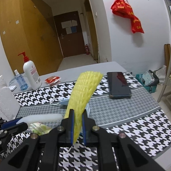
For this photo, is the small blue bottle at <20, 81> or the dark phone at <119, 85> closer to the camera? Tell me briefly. Closer: the dark phone
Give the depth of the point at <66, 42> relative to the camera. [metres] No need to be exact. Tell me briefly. Depth: 3.4 m.
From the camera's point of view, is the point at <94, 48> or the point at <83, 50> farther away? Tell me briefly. I think the point at <83, 50>.
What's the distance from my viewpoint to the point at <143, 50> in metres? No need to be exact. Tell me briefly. The depth is 1.2 m.
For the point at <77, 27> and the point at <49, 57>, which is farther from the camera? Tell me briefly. Looks like the point at <77, 27>.
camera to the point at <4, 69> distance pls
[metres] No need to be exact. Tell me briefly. About 1.0 m from the camera.
